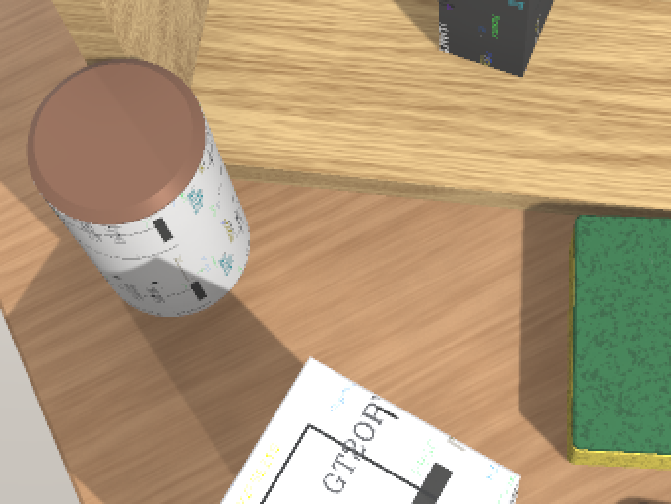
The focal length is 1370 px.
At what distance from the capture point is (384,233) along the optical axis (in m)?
0.603

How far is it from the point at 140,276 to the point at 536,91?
7.57 inches

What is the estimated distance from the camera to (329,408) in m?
0.389

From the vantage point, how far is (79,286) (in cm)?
60.7

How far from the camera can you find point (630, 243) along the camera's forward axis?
554 mm

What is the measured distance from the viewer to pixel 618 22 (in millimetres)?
608

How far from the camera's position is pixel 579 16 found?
0.611 meters

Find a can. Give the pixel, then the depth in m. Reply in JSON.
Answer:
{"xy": [140, 186], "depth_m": 0.487}

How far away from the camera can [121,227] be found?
49.0 cm

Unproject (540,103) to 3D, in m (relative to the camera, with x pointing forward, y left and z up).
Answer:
(0.598, -0.090, 0.065)

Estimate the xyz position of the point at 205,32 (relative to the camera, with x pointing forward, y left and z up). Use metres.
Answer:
(0.624, 0.059, 0.100)

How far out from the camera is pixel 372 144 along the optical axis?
59.9 cm

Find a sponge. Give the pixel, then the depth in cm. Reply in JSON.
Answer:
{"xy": [650, 343], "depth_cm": 54.0}
